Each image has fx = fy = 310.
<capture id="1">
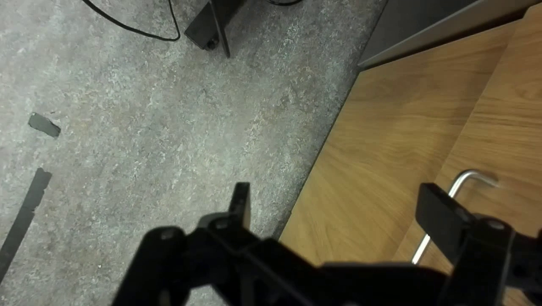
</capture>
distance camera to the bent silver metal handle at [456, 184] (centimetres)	26.7
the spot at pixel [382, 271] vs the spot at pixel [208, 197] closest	spot at pixel [382, 271]
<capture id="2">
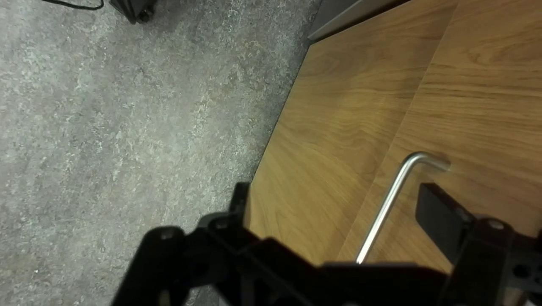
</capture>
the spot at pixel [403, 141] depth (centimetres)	28.1
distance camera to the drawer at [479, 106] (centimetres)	21.3
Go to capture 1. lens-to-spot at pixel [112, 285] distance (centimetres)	105.9
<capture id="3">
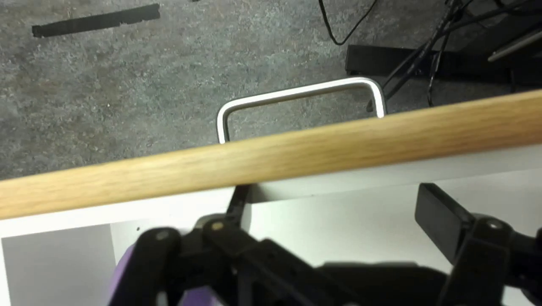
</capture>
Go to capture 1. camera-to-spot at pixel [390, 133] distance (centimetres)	51.6
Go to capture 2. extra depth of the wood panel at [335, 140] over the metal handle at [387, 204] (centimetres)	22.3
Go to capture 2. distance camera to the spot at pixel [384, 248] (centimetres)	25.1
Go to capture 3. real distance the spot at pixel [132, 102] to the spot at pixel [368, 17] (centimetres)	79.0
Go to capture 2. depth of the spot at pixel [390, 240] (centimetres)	24.9
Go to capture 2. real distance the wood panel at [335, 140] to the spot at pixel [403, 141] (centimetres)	16.9
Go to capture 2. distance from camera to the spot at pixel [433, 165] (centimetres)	22.4
